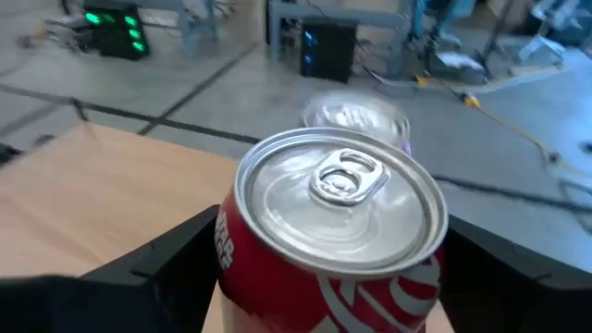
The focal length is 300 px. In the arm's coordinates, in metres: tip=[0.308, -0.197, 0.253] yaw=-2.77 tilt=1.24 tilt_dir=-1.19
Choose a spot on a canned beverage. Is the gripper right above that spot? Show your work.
Canned beverage: at (331, 222)
Going straight down, the gripper lands at: (324, 216)
Error right in the picture ≈ -0.001 m
Error up in the picture ≈ -0.022 m
Picture right, in the arm's axes = (cos(yaw), sin(yaw)) = (cos(-2.77), sin(-2.77)) = (-0.932, -0.363)
Picture up, in the arm's axes = (-sin(yaw), cos(yaw)) = (0.363, -0.932)
Move = error right × picture right + error up × picture up = -0.001 × (-0.932, -0.363) + (-0.022) × (0.363, -0.932) = (-0.007, 0.021) m
New position = tip + move = (0.308, -0.197) + (-0.007, 0.021) = (0.301, -0.176) m
Distance to move = √((-0.007)² + 0.021²) = 0.022 m
Lined up (within 0.02 m)? 0.022 ≥ 0.02, so no
